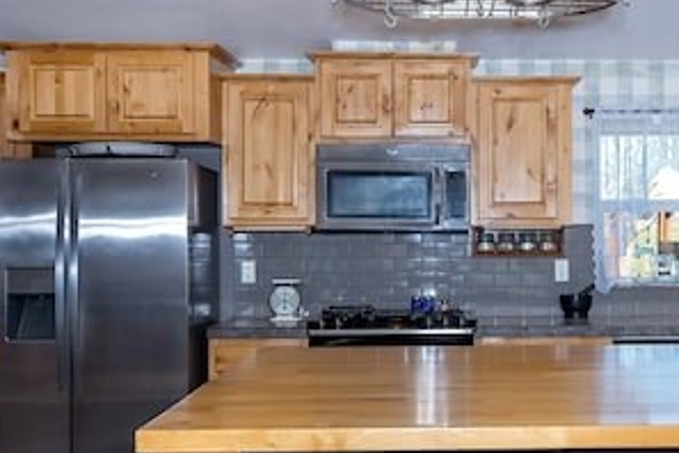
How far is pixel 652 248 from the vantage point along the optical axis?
15.0ft

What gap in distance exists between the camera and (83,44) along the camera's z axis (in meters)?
4.43

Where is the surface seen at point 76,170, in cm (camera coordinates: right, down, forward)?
(-114, -24, 414)

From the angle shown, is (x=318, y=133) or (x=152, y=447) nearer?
(x=152, y=447)

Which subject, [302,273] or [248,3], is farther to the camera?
[302,273]

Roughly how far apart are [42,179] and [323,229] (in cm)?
126

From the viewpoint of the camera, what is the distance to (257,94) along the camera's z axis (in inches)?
177

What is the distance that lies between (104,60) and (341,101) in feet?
3.72

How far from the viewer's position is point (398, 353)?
114 inches

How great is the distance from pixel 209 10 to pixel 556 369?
2422mm

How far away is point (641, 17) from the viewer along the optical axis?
12.6ft

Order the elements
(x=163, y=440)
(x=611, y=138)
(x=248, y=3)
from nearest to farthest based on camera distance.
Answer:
1. (x=163, y=440)
2. (x=248, y=3)
3. (x=611, y=138)

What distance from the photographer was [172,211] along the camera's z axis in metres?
4.09

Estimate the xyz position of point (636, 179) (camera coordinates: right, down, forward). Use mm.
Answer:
(1625, -263, 4555)

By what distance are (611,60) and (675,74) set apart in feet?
1.19

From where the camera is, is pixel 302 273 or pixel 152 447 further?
pixel 302 273

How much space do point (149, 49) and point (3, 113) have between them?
808 mm

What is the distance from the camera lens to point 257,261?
479 cm

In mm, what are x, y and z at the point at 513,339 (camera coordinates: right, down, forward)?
(828, 540, 4032)

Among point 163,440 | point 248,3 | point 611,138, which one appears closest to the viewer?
point 163,440

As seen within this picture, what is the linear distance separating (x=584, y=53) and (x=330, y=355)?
8.31ft

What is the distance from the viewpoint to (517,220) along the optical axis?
433cm

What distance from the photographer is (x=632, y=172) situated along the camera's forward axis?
15.0 feet
